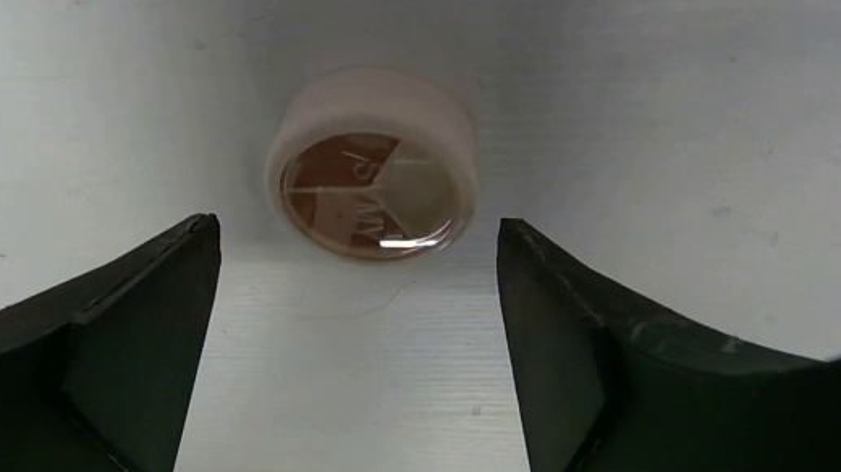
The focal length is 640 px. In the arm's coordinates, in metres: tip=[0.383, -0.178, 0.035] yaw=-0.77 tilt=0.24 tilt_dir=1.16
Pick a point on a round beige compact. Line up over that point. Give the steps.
Round beige compact: at (376, 167)
Going straight down, the gripper lands at: (356, 221)
Gap right in the picture ≈ 0.005 m
Gap up in the picture ≈ 0.018 m
Picture right, in the arm's axes = (cos(yaw), sin(yaw)) = (cos(-0.77), sin(-0.77)) = (0.718, -0.696)
Picture up, in the arm's axes = (-sin(yaw), cos(yaw)) = (0.696, 0.718)
Move = gap right × picture right + gap up × picture up = 0.005 × (0.718, -0.696) + 0.018 × (0.696, 0.718) = (0.016, 0.009) m
New position = tip + move = (0.383, -0.178) + (0.016, 0.009) = (0.399, -0.169) m
Length of the move = √(0.016² + 0.009²) = 0.018 m
Lined up to begin with (within 0.02 m)? 0.018 < 0.02, so yes
